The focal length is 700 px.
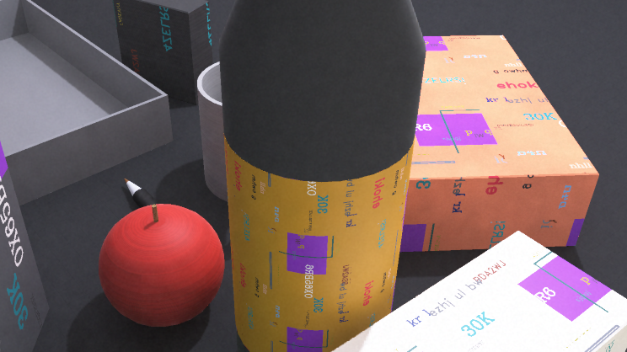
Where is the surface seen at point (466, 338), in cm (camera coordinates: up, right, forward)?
(-6.6, 6.2, 28.4)

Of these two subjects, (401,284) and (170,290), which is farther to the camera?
(401,284)

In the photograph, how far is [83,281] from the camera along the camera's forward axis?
1.355 ft

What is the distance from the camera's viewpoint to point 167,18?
0.544m

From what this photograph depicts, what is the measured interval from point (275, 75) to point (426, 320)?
0.127m

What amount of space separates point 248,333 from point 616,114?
407mm

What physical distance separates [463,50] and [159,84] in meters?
0.250

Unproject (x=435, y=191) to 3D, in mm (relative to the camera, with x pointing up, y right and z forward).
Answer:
(-9, 72, 414)

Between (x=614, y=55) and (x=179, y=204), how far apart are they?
0.449 metres

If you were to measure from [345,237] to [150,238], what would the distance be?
0.428 feet

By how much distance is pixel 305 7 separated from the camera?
0.222 metres

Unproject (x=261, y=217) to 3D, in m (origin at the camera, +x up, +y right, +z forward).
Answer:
(-0.016, -0.020, 0.267)

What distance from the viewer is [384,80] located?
0.761 ft

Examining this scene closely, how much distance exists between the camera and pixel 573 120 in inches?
22.63

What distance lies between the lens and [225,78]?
249 mm

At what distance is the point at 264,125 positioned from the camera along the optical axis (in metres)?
0.241

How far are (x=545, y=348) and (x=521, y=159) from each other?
0.549ft

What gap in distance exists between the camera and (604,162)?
527 mm

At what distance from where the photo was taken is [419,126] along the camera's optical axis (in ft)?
1.485
